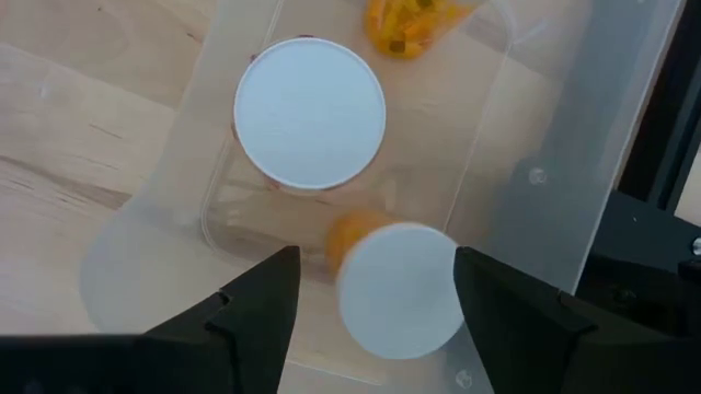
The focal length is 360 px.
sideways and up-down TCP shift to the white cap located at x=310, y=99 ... Left 21 millimetres, up 47 millimetres.
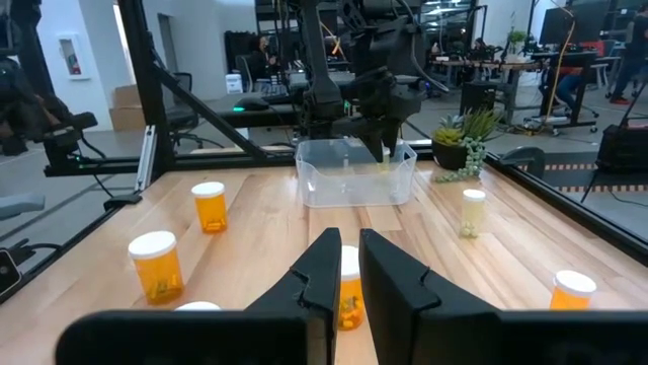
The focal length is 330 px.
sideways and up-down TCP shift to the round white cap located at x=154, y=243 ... Left 181 millimetres, down 117 millimetres.
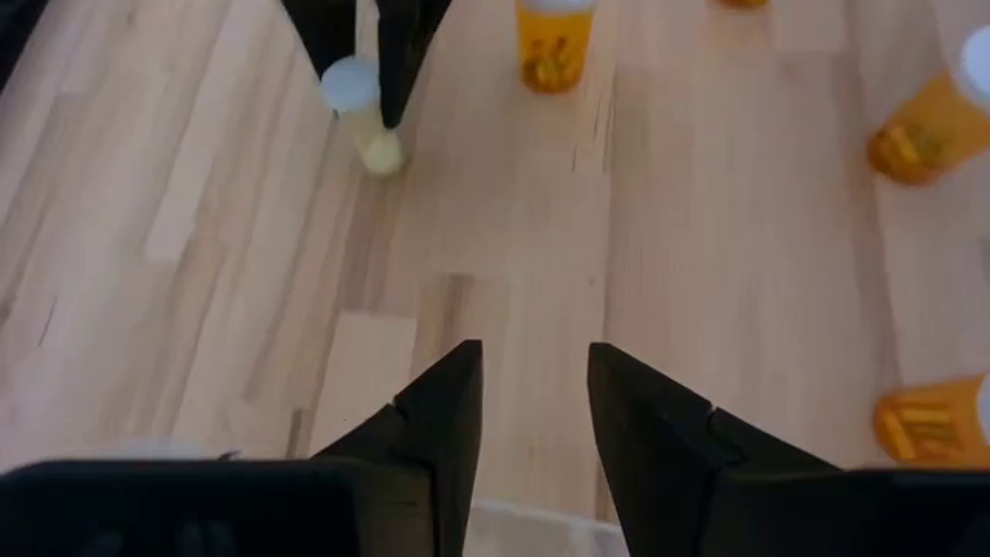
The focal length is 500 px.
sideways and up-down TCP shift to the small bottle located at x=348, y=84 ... Left 79 millimetres, up 63 millimetres.
